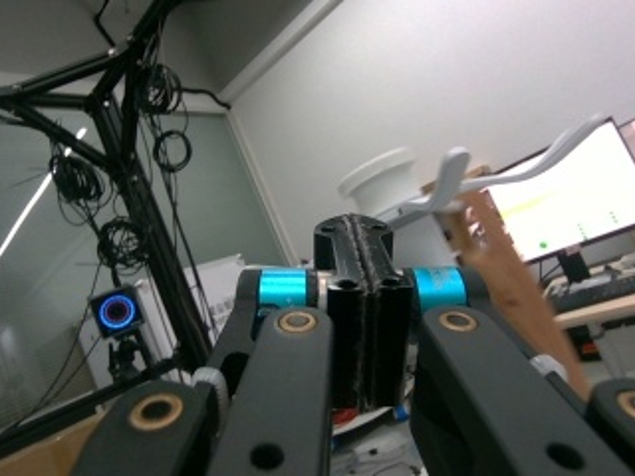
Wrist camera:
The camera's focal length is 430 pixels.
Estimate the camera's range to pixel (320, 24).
331 cm
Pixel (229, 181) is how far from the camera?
364 cm
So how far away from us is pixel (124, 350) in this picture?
127 cm
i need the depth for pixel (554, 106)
247 cm
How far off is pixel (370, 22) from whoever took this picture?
307 cm
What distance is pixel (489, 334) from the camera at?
7 cm
